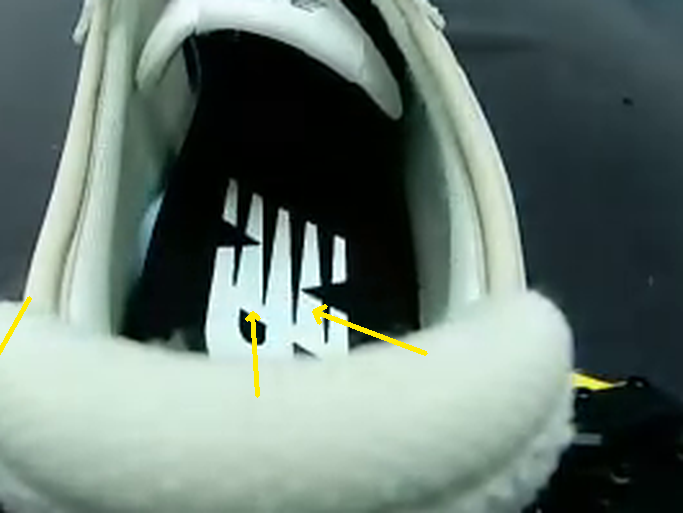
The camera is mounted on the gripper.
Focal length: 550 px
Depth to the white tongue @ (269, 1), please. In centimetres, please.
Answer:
Roughly 10.0 cm from the viewpoint.
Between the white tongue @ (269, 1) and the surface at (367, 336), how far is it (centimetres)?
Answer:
Approximately 7.2 cm.
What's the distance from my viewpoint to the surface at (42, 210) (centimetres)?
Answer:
The camera is 17.4 cm from the surface at (42, 210).
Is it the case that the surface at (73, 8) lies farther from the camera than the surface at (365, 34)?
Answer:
yes
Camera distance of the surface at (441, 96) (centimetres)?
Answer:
9.5 cm from the camera.
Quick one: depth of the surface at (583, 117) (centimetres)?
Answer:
Somewhere near 20.6 cm.
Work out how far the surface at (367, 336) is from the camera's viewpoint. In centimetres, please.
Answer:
Depth: 11.2 cm.
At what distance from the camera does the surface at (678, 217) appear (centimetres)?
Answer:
Maybe 17.6 cm.
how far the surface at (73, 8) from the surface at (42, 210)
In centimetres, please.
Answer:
Best guess: 15.6 cm.
